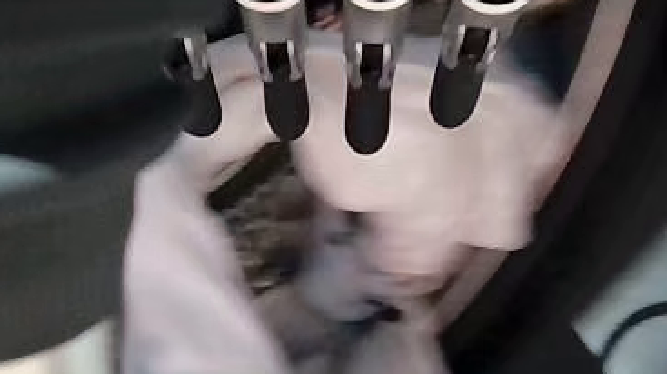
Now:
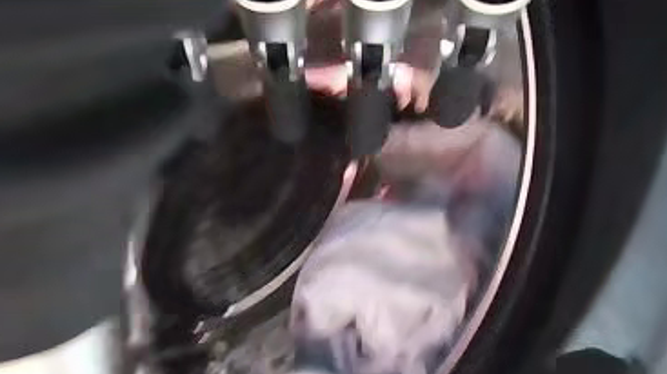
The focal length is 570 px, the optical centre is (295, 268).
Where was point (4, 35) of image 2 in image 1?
on the gripper
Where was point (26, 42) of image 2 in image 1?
on the gripper
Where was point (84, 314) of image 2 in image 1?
on the gripper
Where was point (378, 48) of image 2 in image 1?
on the gripper
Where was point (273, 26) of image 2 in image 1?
on the gripper
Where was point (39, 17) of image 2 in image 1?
on the gripper
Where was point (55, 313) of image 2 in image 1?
on the gripper
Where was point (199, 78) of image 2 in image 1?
on the gripper
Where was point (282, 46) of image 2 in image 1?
on the gripper
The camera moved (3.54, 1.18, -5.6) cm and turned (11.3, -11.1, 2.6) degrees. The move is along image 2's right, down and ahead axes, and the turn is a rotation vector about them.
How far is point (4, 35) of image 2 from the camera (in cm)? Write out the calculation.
In image 1: it moves with the camera, so can't triangulate
Depth ≈ 4.7 cm
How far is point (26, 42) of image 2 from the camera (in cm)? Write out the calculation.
In image 1: it moves with the camera, so can't triangulate
Depth ≈ 4.8 cm
